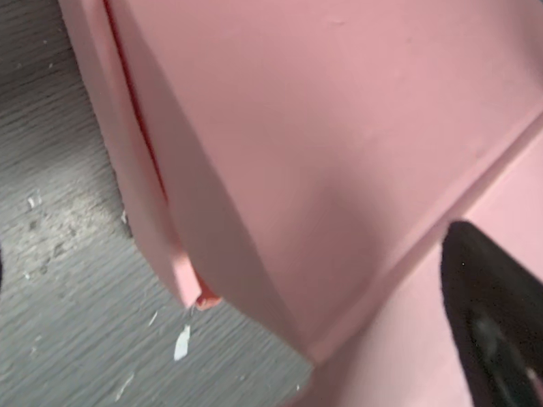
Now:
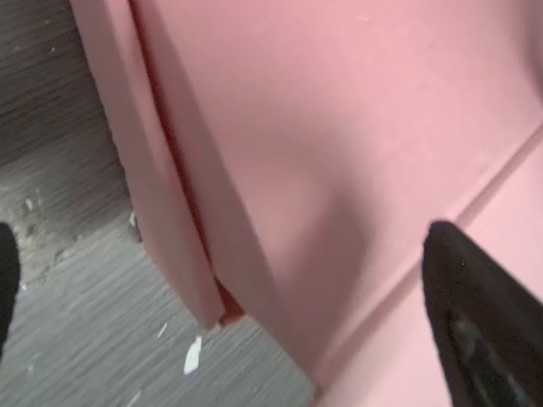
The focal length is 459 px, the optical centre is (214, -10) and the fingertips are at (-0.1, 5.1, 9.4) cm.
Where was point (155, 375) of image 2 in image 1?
[147, 360]
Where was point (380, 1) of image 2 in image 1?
[352, 4]
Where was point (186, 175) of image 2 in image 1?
[161, 173]
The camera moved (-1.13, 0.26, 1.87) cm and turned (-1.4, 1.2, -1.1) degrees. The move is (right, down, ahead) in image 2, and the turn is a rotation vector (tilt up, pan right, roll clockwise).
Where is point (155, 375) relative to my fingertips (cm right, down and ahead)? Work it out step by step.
In image 1: (147, 360)
Lens distortion: small
Without the rotation = (147, 360) rotated by (1.4, -1.2, 1.1) degrees = (132, 342)
Disparity in y = 342 − 375 = -33 px
Pixels from centre = 342 − (-10) = 352 px
Depth = (focal length × move down − pixels from centre × move ahead) ÷ disparity = (459 × 0.26 − 352 × 1.87) ÷ (-33) = (119.34 − 658.24) ÷ (-33) = -538.9 ÷ (-33) = 16.3 cm
Right of the camera ≈ -2.1 cm
Down from the camera ≈ 12.9 cm
Offset = (right, down, depth) − fingertips = (-2.1, 12.9, 16.3) − (-0.1, 5.1, 9.4) = (-2.0, 7.8, 6.9) cm
If I closed now, would that point be between the fingertips? no
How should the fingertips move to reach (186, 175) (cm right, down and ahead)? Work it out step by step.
In image 1: (161, 173)
Lens distortion: small
Without the rotation = (161, 173) rotated by (1.4, -1.2, 1.1) degrees = (148, 159)
Disparity in x = 148 − 186 = -38 px
Pixels from centre = 148 − 214 = -66 px
Depth = (focal length × move right − pixels from centre × move ahead) ÷ disparity = (459 × (-1.13) − (-66) × 1.87) ÷ (-38) = (-518.67 − (-123.42)) ÷ (-38) = -395.25 ÷ (-38) = 10.4 cm
Right of the camera ≈ -0.6 cm
Down from the camera ≈ 3.9 cm
Offset = (right, down, depth) − fingertips = (-0.6, 3.9, 10.4) − (-0.1, 5.1, 9.4) = (-0.5, -1.2, 1.0) cm
If I closed now, would that point be between the fingertips? maybe
